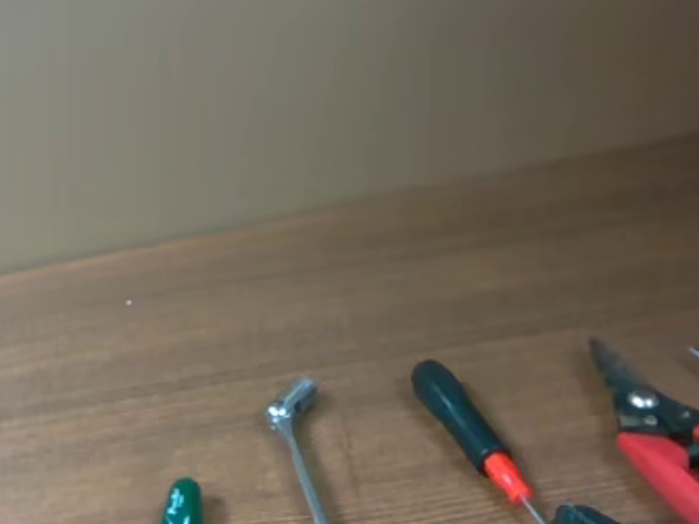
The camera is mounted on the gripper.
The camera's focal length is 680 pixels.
- d(the metal wrench at [309, 483], the spot at [213, 232]): 33.8 centimeters
